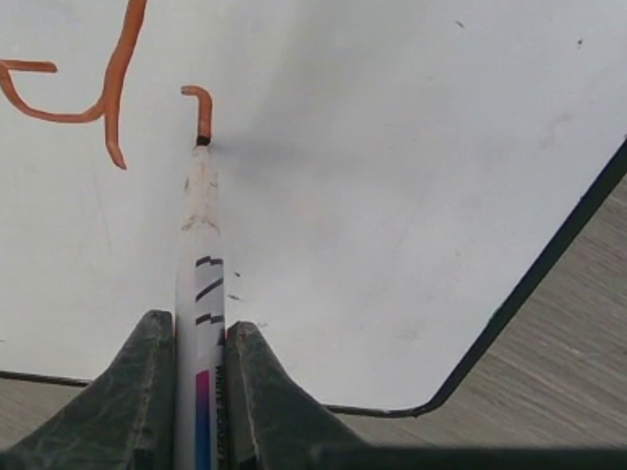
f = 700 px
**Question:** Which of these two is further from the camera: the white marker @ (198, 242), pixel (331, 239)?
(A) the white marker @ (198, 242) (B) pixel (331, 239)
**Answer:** B

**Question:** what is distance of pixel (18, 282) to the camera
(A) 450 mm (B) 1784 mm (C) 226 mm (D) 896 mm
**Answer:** C

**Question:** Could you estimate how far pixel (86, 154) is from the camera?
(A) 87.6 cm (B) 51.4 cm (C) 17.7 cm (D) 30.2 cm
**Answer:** C

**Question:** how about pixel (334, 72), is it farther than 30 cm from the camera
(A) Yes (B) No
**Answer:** B

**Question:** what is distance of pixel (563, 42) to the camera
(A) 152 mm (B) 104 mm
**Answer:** A

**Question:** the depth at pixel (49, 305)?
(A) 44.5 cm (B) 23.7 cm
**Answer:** B

